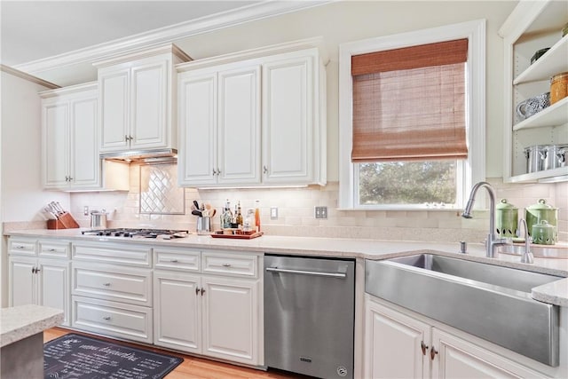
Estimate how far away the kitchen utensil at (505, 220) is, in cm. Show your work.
Edge pixels: (506, 198), (506, 237)
Actual size ≈ 26.2 cm
Size in the image = 237 - 198 = 39 px
Focal length ≈ 300 px
Depth = focal length * actual size / size in the image = 300 * 26.2 / 39 = 201.5 cm
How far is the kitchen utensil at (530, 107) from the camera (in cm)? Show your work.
Edge pixels: (516, 114), (549, 96)
Actual size ≈ 24.9 cm
Size in the image = sqrt((549 - 516)^2 + (114 - 96)^2) = 38 px
Depth = focal length * actual size / size in the image = 300 * 24.9 / 38 = 196.6 cm
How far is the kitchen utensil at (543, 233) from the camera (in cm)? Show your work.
Edge pixels: (530, 234), (556, 234)
Actual size ≈ 15.4 cm
Size in the image = 556 - 530 = 26 px
Depth = focal length * actual size / size in the image = 300 * 15.4 / 26 = 177.7 cm
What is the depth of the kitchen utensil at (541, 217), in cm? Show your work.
Edge pixels: (542, 198), (542, 244)
Actual size ≈ 29.1 cm
Size in the image = 244 - 198 = 46 px
Depth = focal length * actual size / size in the image = 300 * 29.1 / 46 = 189.8 cm
